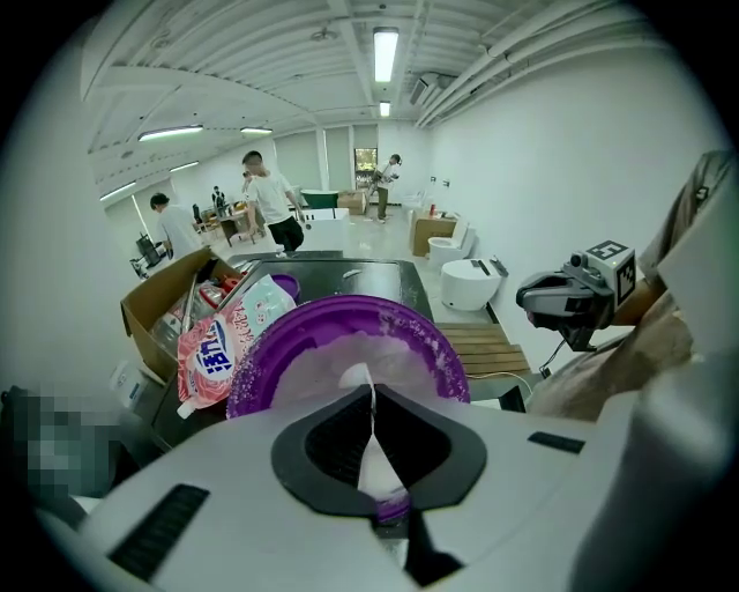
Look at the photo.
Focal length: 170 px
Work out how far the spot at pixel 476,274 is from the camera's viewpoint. 1.57 m
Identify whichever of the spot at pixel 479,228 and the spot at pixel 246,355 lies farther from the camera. the spot at pixel 479,228
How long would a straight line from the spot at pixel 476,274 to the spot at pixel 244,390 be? 1.90 m
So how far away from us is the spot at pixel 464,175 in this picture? 2.16 m
